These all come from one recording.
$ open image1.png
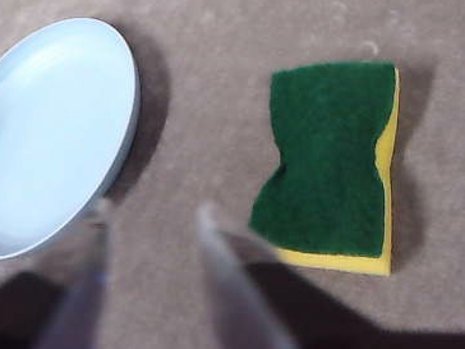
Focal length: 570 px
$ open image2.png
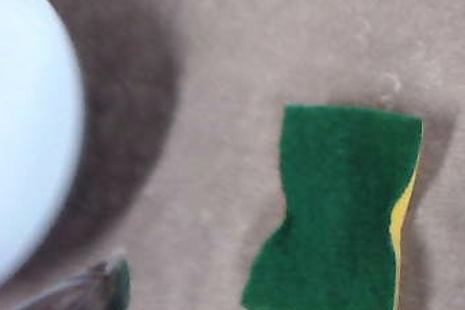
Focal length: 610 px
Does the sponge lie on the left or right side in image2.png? Right.
